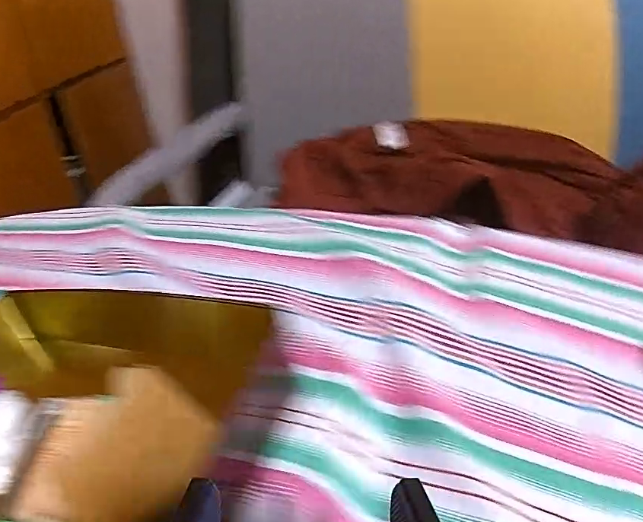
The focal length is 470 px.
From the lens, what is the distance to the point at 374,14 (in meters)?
0.814

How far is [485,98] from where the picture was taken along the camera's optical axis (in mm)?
794

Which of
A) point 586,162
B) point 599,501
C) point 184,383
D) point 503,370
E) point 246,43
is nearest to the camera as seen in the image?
point 599,501

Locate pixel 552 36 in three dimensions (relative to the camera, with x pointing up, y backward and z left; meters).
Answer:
(0.426, -0.701, -0.408)

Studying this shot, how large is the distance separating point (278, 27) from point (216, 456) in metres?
0.926

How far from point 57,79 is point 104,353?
105.7 cm

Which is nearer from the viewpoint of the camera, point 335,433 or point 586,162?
point 335,433

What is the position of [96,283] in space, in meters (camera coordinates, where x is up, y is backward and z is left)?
(-0.014, -0.401, 0.209)

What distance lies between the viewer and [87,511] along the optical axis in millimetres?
158

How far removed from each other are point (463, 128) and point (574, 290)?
0.570 meters

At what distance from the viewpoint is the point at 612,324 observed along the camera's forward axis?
10.79 inches

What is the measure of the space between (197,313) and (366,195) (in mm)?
565

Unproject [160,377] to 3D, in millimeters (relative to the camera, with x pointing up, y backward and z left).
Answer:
(-50, -194, 72)

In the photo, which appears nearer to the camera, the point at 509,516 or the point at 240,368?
the point at 509,516

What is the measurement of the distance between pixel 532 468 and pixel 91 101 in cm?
133.5

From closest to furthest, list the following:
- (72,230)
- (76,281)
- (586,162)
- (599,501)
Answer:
(599,501) < (76,281) < (72,230) < (586,162)

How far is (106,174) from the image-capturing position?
48.58 inches

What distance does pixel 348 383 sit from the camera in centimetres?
25.4

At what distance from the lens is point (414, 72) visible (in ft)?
2.716

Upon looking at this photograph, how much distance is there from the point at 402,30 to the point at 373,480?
82.3 centimetres

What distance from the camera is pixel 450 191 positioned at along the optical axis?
2.285 feet

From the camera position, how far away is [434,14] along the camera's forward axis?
77.2 centimetres

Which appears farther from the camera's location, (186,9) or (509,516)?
(186,9)
